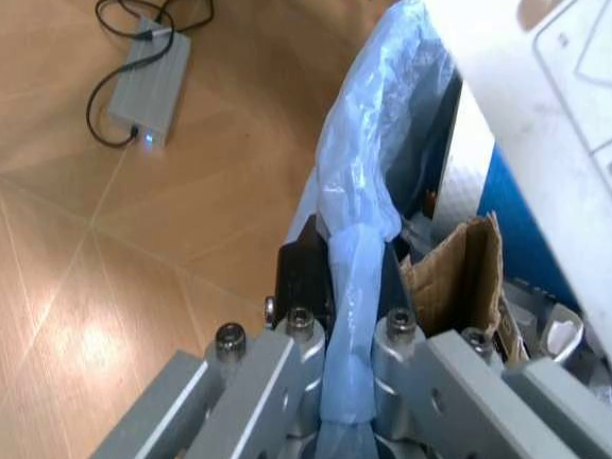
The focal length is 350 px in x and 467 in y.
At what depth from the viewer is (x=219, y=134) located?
95.2 cm

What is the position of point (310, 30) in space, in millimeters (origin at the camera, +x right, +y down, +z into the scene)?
(16, -517, 1198)

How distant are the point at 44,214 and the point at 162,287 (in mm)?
272

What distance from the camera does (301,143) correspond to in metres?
1.05

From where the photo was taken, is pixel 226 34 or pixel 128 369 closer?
pixel 128 369

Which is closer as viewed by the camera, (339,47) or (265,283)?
(265,283)

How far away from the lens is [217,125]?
0.96 m

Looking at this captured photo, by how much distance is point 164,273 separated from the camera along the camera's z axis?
31.47 inches

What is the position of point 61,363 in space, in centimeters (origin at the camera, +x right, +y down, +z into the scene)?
(-48.9, 20.1, 67.4)

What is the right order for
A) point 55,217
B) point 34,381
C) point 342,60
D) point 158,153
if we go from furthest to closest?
point 342,60 > point 158,153 > point 55,217 > point 34,381

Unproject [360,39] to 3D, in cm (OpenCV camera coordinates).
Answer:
(20.2, -52.6, 128.2)

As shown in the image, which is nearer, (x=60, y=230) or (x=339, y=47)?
(x=60, y=230)

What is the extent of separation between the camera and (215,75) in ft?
3.27

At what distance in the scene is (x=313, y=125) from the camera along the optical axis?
3.560ft

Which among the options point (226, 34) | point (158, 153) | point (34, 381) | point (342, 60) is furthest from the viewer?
point (342, 60)

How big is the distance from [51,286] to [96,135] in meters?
0.28

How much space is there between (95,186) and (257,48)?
0.57m

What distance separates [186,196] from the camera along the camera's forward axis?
0.87 metres

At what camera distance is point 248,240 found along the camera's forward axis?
0.90m

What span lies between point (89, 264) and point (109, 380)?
0.20m

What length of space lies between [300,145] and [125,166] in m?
0.48

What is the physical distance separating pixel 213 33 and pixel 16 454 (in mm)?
893

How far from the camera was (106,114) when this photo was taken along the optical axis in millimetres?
842
